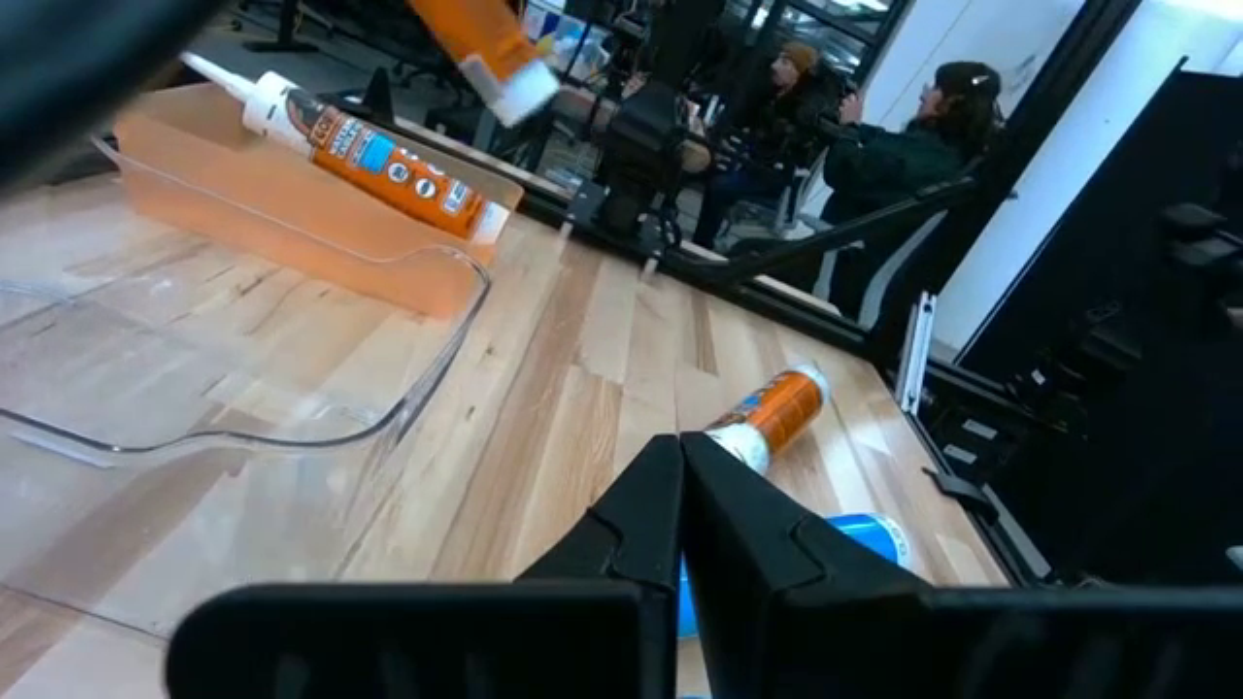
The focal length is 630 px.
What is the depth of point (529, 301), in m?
0.557
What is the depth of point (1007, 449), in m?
0.865
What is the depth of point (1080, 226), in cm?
263.2
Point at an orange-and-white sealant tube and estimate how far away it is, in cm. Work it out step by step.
Pixel: (346, 146)
Edges: (328, 169), (354, 120)
Size in pixels = √((354 - 328)² + (169 - 120)²) = 55 px
True size ≈ 4.1 cm
Distance from the camera = focal length · true size / size in pixels = 630 · 4.1 / 55 = 47.0 cm
